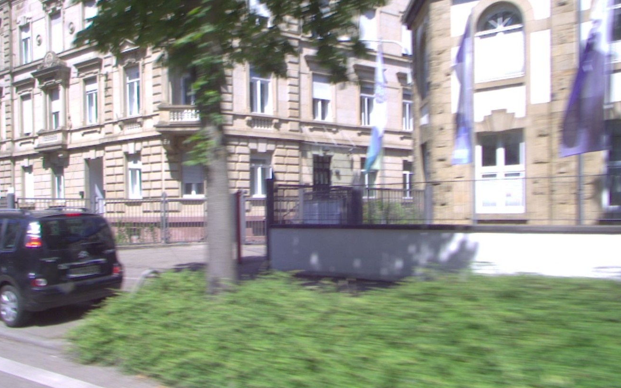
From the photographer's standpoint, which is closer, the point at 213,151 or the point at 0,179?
the point at 213,151

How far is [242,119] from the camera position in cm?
2091

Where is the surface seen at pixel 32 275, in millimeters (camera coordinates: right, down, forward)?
(-3826, 1079, 6303)

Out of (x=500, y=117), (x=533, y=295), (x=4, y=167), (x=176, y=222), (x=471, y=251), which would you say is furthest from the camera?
(x=4, y=167)

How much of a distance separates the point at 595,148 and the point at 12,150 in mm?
28775

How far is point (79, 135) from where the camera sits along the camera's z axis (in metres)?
23.7

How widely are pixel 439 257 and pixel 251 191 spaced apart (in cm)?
1406

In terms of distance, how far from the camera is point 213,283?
18.1ft

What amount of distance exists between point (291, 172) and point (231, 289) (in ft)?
54.6

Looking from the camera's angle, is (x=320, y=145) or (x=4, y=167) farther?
(x=4, y=167)

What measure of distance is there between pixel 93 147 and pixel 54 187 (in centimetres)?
410

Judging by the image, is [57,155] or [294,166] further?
[57,155]

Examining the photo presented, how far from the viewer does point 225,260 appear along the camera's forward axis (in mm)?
5542

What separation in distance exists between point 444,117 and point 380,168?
3412 mm

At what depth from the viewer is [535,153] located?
13.0 meters

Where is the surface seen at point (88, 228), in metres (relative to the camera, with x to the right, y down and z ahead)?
(-3.62, 0.54, 7.51)

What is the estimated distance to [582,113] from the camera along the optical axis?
8214 millimetres

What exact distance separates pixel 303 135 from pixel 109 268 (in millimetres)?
15951

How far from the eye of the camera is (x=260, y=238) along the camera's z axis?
68.9ft

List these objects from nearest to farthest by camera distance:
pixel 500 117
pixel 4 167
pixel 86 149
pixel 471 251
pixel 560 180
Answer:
pixel 471 251 < pixel 560 180 < pixel 500 117 < pixel 86 149 < pixel 4 167

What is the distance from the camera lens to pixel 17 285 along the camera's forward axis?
626 cm

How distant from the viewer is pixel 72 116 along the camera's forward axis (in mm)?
24054

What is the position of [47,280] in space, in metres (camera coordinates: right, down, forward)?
(-3.74, 1.18, 6.52)
